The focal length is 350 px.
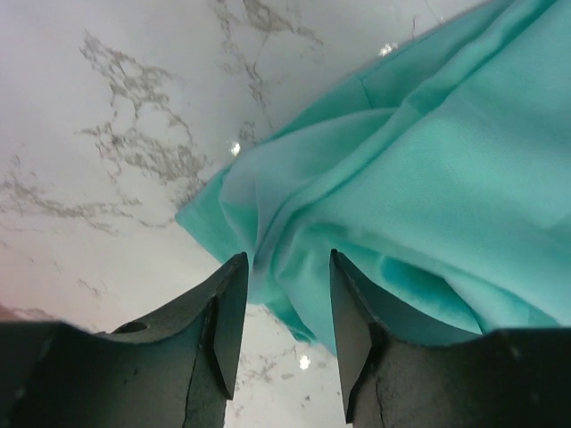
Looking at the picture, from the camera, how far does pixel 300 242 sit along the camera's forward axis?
167mm

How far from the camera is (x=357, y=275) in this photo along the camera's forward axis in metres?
0.114

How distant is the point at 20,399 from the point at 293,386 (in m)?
0.304

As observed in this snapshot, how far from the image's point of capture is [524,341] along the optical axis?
0.107 ft

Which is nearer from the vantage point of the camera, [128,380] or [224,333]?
[128,380]

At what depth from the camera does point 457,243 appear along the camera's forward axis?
159 mm

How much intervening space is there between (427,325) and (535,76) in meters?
0.167

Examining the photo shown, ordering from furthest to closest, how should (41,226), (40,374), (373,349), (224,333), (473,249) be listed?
1. (41,226)
2. (473,249)
3. (224,333)
4. (373,349)
5. (40,374)

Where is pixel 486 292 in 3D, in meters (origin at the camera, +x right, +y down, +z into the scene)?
(0.093, 0.037, 0.164)

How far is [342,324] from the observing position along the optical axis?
11.2 cm

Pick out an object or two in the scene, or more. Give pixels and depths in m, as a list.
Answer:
- teal shirt (428, 160): 0.159 m

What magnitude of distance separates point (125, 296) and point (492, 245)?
241mm

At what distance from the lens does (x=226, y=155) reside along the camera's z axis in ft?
0.707

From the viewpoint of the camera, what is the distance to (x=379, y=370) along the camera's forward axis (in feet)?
0.218

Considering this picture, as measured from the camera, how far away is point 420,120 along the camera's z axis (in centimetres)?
16.1

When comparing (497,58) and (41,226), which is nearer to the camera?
(497,58)

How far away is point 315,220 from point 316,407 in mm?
231

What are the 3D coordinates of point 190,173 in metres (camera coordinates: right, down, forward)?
(-0.063, -0.026, 0.219)
